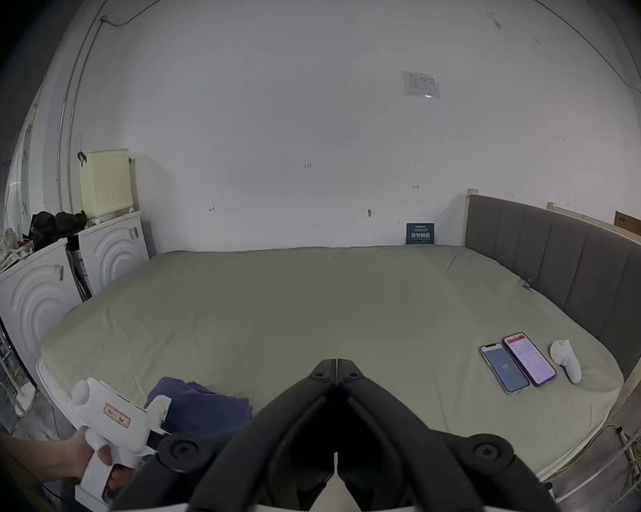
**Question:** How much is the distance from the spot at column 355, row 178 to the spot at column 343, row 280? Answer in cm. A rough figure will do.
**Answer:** 64 centimetres

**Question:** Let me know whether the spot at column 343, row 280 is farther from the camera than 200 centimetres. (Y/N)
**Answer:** N

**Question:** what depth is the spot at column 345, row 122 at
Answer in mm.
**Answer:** 1072 millimetres

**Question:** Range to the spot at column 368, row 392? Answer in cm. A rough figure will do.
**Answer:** 7 centimetres

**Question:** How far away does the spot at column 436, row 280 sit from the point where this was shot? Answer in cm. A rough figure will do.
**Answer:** 73 centimetres

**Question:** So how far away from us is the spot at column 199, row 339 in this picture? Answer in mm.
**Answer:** 503 millimetres

